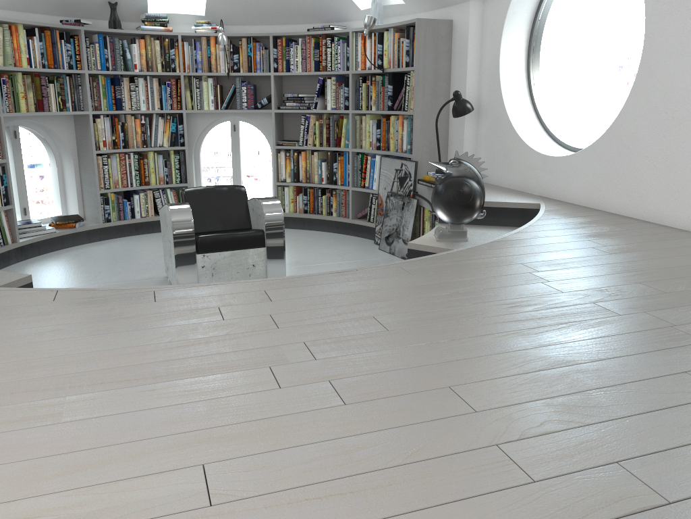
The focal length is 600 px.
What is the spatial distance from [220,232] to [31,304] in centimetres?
233

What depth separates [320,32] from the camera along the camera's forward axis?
598 cm

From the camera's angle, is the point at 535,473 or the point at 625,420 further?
the point at 625,420

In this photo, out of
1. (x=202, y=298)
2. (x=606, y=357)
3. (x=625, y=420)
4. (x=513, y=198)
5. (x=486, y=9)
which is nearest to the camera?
(x=625, y=420)

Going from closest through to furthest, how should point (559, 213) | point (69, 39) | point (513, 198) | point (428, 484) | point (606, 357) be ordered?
point (428, 484)
point (606, 357)
point (559, 213)
point (513, 198)
point (69, 39)

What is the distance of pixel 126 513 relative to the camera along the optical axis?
1.04 m

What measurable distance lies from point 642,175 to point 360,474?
3038 mm

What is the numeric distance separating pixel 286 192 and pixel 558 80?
27.4 m

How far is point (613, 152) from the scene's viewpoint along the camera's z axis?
3717mm

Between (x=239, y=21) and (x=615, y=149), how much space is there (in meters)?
4.32

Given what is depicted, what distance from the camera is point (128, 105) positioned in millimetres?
6070

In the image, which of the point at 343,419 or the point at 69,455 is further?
the point at 343,419

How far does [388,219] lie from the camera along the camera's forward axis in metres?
5.58

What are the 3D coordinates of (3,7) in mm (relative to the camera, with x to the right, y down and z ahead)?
(-3025, -2068, 5284)

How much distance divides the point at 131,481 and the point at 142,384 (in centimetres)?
41

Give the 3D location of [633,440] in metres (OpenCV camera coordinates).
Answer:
(0.61, 0.42, 1.26)

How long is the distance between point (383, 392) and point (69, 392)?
771 millimetres

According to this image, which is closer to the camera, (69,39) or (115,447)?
(115,447)

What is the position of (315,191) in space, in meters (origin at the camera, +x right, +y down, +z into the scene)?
(-0.32, -0.54, 6.44)

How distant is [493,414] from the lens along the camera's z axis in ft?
4.47

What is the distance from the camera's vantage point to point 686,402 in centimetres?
142

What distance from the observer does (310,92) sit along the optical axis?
6502 mm

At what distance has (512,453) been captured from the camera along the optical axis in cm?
121
